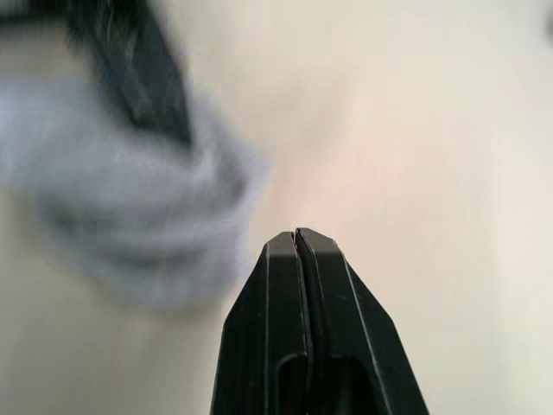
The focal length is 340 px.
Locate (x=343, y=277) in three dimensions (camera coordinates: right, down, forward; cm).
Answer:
(1.4, 1.5, 6.9)

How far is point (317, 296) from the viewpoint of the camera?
0.064 m

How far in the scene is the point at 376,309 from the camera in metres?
0.064

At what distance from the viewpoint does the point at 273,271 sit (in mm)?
71

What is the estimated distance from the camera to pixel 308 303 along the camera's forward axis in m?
0.065

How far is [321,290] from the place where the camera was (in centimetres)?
6.4

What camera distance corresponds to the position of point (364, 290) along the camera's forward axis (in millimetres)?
67

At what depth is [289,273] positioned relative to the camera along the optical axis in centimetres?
7.0

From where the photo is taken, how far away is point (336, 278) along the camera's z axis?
0.068 m

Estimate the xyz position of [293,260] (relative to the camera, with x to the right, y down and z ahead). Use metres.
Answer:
(0.004, 0.012, 0.074)

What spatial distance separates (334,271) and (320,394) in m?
0.023
